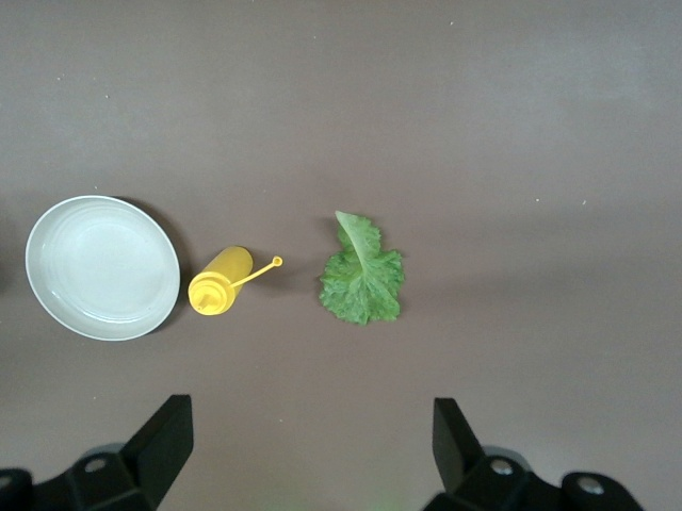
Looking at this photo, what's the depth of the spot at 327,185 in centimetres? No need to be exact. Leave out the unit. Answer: 54
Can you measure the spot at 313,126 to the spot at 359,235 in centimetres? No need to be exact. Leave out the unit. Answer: 15
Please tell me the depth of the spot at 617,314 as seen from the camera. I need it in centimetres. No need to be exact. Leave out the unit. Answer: 59
